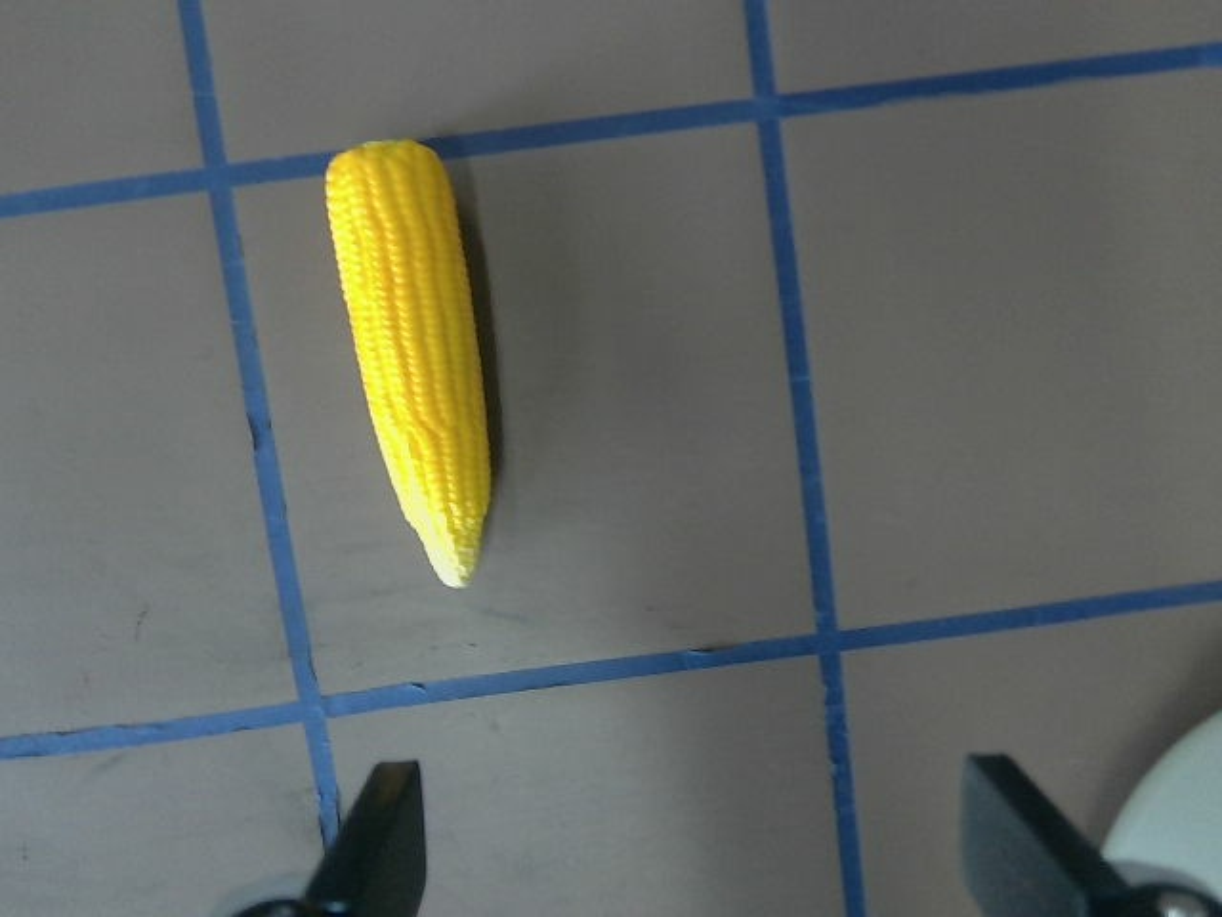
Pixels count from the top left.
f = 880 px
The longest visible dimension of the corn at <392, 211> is 185 mm.
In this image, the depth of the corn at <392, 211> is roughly 349 mm.
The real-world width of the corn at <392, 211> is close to 48 mm.
